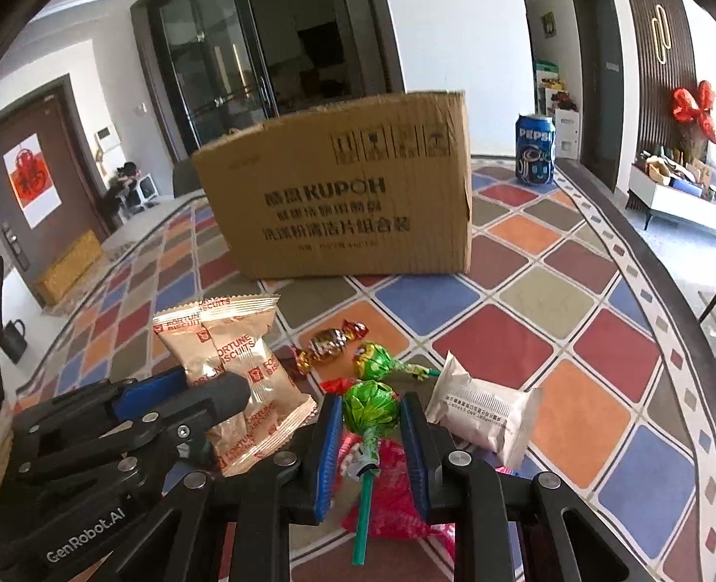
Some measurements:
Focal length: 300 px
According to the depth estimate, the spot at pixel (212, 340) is 0.12 m from the camera.
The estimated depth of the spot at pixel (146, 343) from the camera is 0.28 m.
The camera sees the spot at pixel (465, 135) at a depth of 0.18 m.
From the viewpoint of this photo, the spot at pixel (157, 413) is 0.08 m away.
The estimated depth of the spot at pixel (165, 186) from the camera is 1.80 m.
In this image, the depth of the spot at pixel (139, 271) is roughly 0.46 m.
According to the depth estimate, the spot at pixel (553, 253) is 0.26 m from the camera.
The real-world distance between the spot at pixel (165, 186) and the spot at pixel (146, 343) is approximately 2.09 m.
